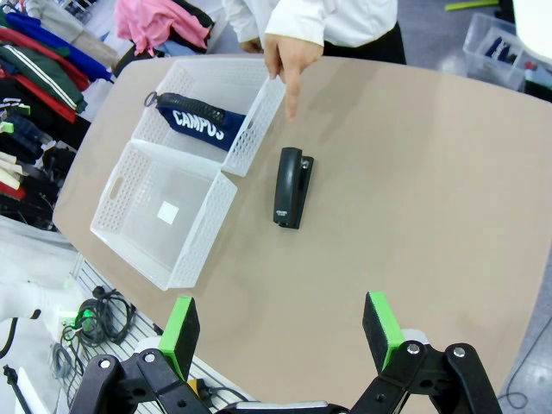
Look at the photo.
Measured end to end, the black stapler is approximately 12 cm.
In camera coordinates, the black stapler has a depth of 45 cm.
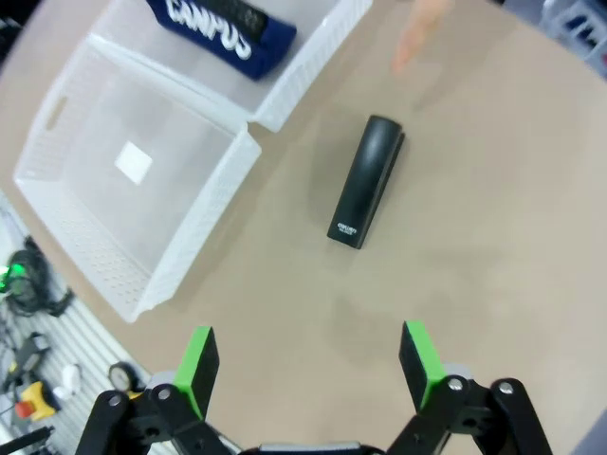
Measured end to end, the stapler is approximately 11 cm.
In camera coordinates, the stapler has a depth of 27 cm.
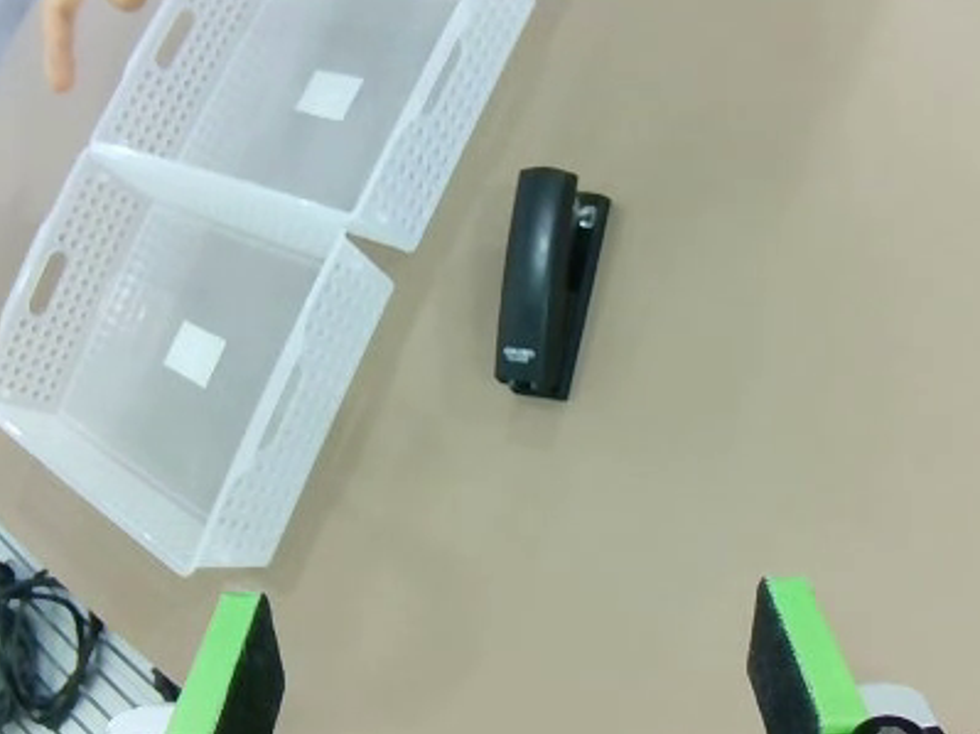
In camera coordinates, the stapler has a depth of 45 cm.
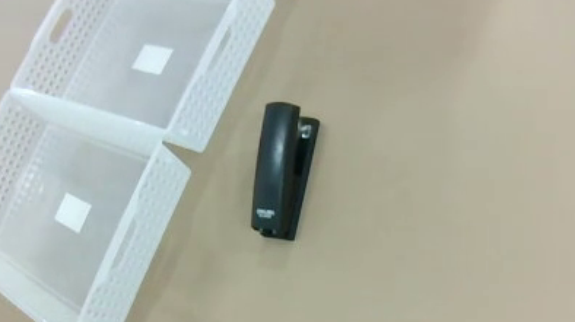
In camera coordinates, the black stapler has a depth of 45 cm.
